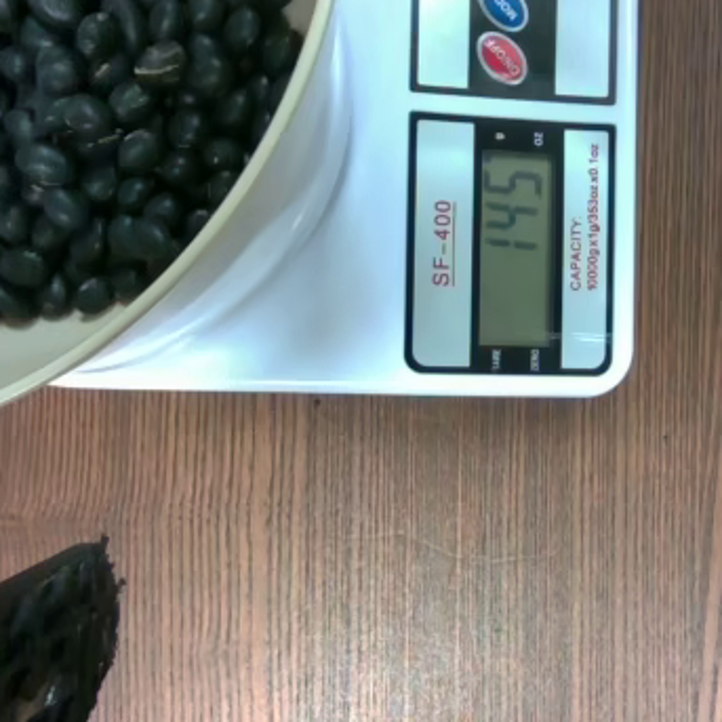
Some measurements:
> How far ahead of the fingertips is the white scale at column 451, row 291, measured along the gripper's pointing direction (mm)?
96 mm.
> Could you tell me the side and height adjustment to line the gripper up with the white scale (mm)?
Right by 1 mm and up by 6 mm.
